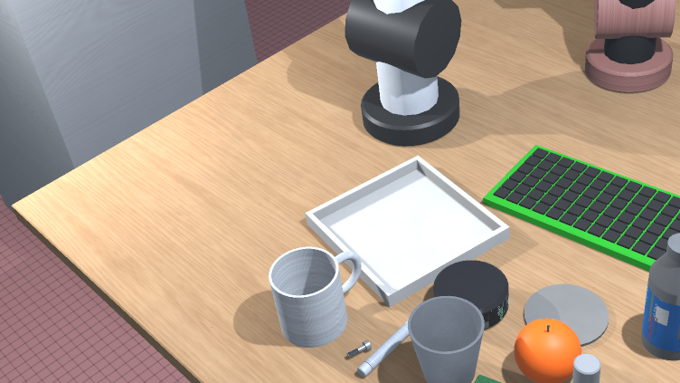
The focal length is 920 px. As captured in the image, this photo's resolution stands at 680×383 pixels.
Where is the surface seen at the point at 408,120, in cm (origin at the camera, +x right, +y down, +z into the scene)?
(9.6, -9.9, 129.9)

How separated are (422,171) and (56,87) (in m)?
0.84

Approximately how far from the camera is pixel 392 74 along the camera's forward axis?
1272 millimetres

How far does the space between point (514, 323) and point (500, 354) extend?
0.05m

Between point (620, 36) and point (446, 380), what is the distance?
0.62 metres

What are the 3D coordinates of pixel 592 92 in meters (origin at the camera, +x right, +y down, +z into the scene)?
(0.371, -0.145, 1.354)

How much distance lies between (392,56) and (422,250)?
270 millimetres

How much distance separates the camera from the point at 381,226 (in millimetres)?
1185

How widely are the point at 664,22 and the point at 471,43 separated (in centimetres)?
32.5

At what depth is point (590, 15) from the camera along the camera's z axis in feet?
4.98

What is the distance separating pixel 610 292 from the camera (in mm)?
1056

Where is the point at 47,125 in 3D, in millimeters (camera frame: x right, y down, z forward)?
(-587, -133, 1848)

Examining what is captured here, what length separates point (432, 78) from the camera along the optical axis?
4.237 feet

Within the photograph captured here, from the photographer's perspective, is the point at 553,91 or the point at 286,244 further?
the point at 553,91

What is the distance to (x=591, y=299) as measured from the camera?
1.05 meters

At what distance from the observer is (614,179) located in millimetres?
1177

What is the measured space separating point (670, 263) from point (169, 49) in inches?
49.29

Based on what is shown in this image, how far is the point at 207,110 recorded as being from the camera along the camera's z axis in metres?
1.44

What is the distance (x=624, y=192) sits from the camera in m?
1.16
